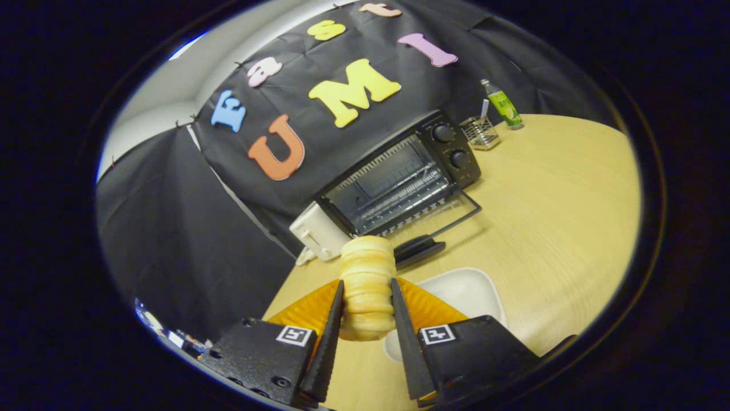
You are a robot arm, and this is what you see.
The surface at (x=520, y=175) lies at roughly 288 mm from the camera.
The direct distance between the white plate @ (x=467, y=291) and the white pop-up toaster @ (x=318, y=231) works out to 377 mm.
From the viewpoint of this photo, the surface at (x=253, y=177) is 847 mm away.
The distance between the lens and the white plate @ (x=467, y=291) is 182 mm.
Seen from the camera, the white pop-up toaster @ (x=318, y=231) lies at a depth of 456 mm.
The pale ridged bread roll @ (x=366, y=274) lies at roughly 131 mm from the camera.
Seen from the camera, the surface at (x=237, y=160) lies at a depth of 822 mm.
